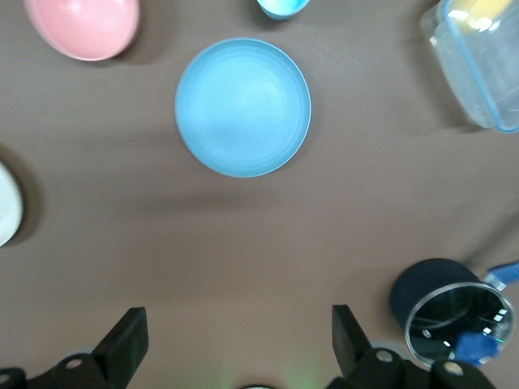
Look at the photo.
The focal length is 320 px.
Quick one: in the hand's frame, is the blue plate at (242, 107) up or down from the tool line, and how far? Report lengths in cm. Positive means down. -15.8
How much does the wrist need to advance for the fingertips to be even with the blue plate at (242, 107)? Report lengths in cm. 34.0
